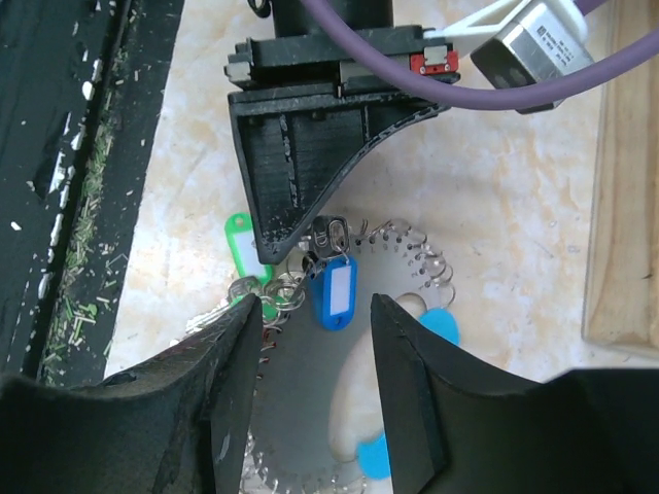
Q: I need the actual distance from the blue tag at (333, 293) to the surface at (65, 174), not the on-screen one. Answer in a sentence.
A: The actual distance between the blue tag at (333, 293) and the surface at (65, 174) is close to 18.0cm.
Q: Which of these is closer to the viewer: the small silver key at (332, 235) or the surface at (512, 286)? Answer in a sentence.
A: Measured from the camera, the closer of the small silver key at (332, 235) and the surface at (512, 286) is the small silver key at (332, 235).
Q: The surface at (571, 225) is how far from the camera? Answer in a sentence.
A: The surface at (571, 225) is at a depth of 30.6cm.
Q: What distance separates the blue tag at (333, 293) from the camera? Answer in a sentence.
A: The camera is separated from the blue tag at (333, 293) by 24.6cm.
